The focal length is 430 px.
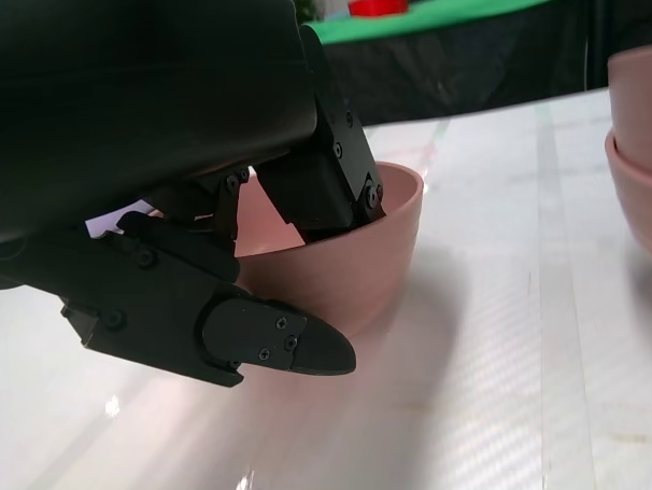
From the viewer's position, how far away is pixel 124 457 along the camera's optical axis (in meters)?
0.15

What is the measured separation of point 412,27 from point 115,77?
2.147 feet

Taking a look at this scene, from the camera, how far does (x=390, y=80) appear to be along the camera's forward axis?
0.66 meters

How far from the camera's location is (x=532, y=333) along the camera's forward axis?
0.16m

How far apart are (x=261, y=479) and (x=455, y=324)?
0.09 m

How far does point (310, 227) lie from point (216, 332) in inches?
2.04

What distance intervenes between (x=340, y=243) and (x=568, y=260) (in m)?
0.12

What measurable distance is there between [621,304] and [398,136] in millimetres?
323

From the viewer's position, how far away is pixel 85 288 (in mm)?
76

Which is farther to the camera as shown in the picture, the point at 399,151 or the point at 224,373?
the point at 399,151

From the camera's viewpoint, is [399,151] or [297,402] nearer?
[297,402]

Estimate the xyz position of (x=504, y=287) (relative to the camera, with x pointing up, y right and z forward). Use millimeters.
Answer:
(-18, 77, 184)

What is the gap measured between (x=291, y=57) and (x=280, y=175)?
39 mm

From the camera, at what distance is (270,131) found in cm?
8.2

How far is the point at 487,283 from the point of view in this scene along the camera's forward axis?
0.620 feet

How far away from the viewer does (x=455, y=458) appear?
120 millimetres

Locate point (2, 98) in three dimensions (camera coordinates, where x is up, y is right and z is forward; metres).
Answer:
(0.017, -0.038, 0.049)

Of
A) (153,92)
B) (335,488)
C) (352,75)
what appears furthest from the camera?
(352,75)

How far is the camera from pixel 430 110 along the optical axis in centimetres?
65.7

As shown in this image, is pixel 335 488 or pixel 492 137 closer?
pixel 335 488

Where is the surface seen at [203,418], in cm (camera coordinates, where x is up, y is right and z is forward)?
(-6.6, -4.7, 16.2)

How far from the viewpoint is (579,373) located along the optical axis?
0.442 feet

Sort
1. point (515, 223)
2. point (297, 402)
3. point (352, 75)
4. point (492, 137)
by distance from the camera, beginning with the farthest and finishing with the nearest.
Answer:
point (352, 75)
point (492, 137)
point (515, 223)
point (297, 402)
